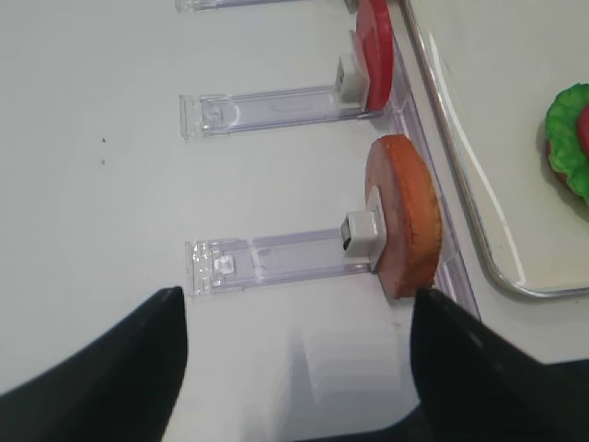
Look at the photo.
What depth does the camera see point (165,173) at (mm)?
342

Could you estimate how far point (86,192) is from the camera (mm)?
336

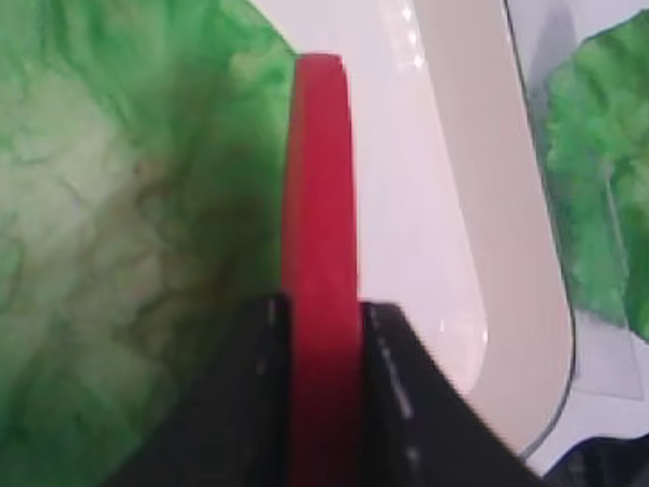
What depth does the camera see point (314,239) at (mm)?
106

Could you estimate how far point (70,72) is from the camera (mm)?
148

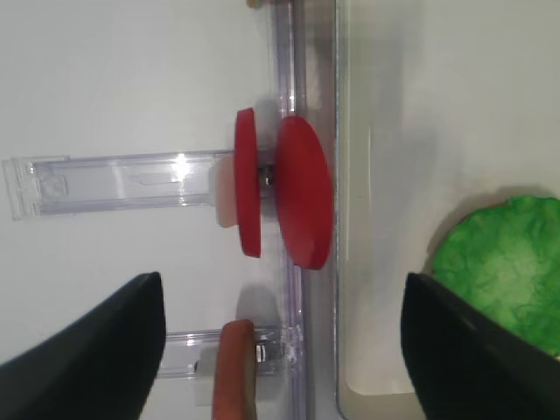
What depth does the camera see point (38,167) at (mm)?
273

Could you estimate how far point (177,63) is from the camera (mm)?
260

